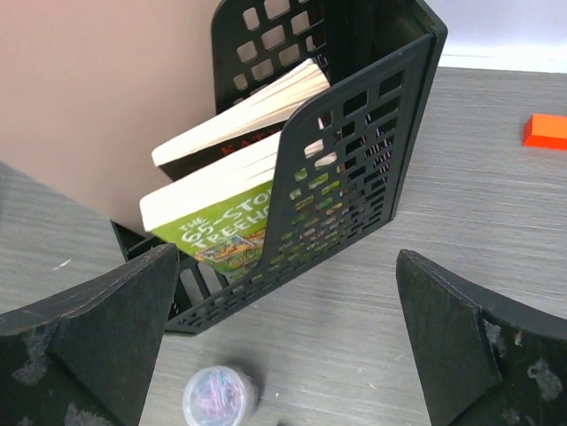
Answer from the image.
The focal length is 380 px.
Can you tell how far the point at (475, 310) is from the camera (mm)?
The depth is 86 mm.

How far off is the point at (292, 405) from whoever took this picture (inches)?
Somewhere near 15.0 in.

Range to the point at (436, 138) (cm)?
Roughly 44.6 cm from the viewpoint.

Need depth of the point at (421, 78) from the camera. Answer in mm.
It's 198 mm away.

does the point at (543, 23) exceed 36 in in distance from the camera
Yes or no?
no

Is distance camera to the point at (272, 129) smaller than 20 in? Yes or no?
yes

